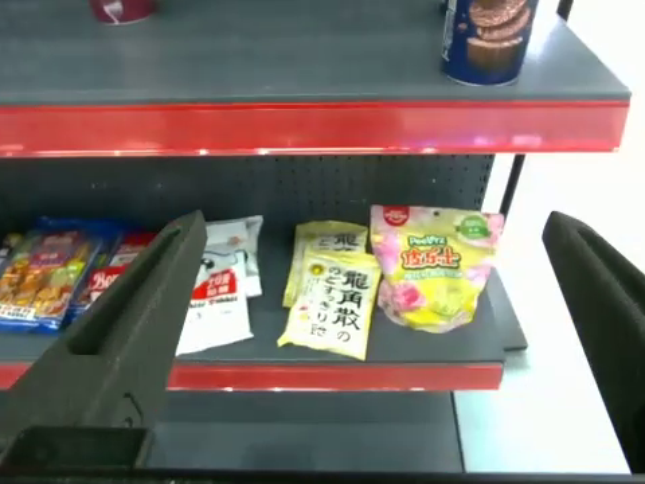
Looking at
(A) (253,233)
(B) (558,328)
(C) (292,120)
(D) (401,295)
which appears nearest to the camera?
(C) (292,120)

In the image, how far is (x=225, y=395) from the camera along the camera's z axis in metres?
1.057

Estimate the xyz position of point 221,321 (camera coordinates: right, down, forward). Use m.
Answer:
(-0.152, 0.121, 0.671)

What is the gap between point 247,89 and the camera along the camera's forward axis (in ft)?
1.133

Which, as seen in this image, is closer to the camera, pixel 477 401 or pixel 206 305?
pixel 206 305

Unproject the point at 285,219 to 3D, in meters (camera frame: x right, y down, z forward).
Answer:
(-0.069, -0.042, 0.840)

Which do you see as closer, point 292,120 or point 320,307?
point 292,120

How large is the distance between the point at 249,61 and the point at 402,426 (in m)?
0.884

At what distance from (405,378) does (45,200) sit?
72.5cm

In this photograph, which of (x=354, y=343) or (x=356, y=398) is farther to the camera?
(x=356, y=398)

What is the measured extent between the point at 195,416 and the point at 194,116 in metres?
0.877

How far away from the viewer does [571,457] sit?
3.264 ft

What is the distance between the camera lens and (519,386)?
111.2cm

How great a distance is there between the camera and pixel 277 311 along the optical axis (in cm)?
70.1

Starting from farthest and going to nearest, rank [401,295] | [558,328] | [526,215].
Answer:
[526,215] → [558,328] → [401,295]

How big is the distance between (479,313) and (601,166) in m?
1.589

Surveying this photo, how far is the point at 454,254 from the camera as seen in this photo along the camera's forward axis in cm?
59.8

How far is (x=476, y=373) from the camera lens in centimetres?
65.7

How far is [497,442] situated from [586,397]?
284 mm

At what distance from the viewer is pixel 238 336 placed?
666 millimetres

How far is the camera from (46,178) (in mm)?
802

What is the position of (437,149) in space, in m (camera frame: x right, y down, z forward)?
(0.091, -0.073, 0.346)

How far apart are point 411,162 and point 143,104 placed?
0.498 metres
